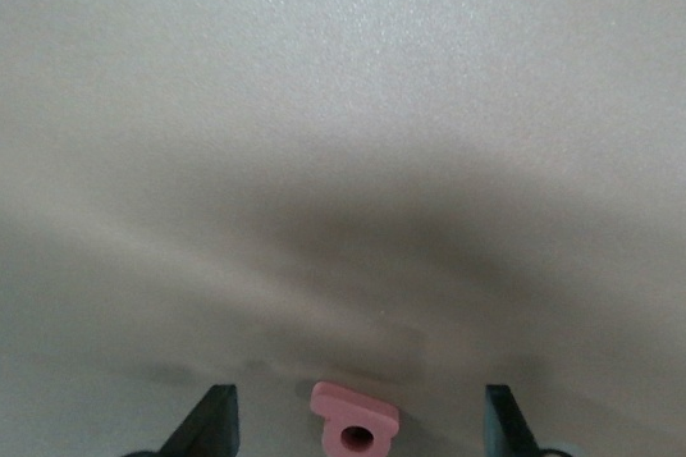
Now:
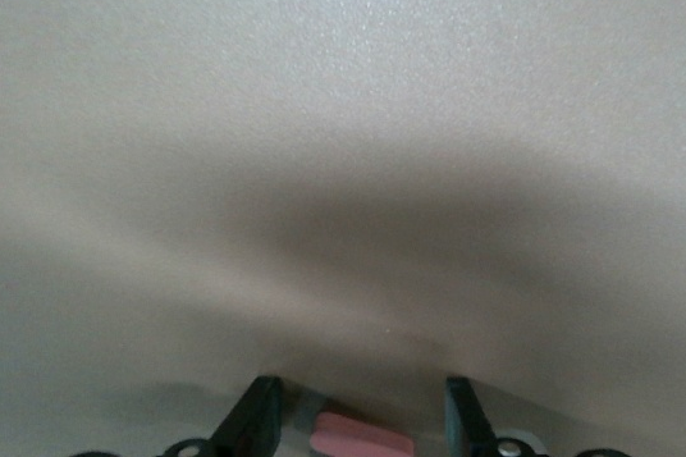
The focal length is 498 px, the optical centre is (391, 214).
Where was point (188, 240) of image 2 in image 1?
[214, 224]
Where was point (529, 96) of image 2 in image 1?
[513, 118]
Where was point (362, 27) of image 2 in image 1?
[376, 51]
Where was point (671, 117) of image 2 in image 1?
[631, 142]
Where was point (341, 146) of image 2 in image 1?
[351, 151]
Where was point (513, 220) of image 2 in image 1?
[495, 222]
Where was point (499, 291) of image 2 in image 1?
[480, 282]
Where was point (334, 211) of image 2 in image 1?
[342, 206]
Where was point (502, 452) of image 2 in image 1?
on the gripper
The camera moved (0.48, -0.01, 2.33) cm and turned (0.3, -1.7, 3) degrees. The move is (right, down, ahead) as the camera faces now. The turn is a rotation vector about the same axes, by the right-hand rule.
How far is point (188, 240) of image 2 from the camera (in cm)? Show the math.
Same point in image 1: (214, 224)
Lens distortion: small
With the camera's turn undone = (214, 224) rotated by (-0.3, 1.7, -3) degrees = (231, 235)
Shift in x = 231 - 188 = 43 px
Pixels from centre = 231 - 391 = -160 px
Depth = (focal length × move right - pixels from centre × move ahead) / shift = (498 × 0.48 - (-160) × 2.33) / 43 = (239.04 - (-372.8)) / 43 = 611.84 / 43 = 14.2 cm
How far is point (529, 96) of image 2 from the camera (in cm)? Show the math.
Same point in image 1: (513, 118)
Lens distortion: small
With the camera's turn undone = (513, 118) rotated by (-0.3, 1.7, -3) degrees = (523, 113)
Shift in y = 113 - 96 = 17 px
Pixels from centre = 113 - 214 = -101 px
Depth = (focal length × move down - pixels from centre × move ahead) / shift = (498 × (-0.01) - (-101) × 2.33) / 17 = (-4.98 - (-235.33)) / 17 = 230.35 / 17 = 13.5 cm
